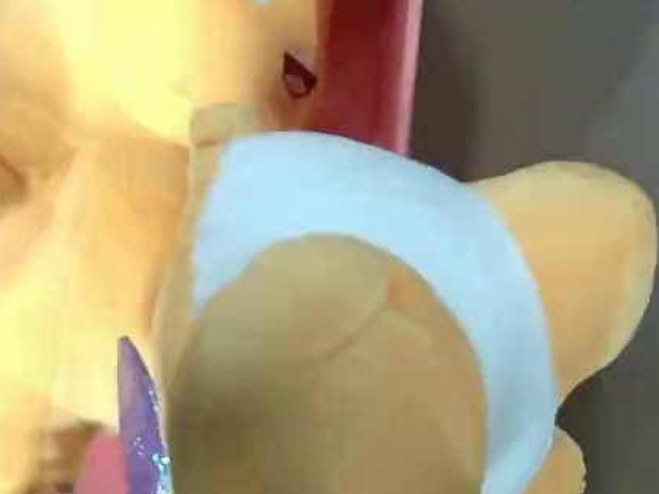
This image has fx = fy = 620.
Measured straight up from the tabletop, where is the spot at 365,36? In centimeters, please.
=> approx. 0.0 centimetres
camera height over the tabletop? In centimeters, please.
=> approx. 32.0 centimetres
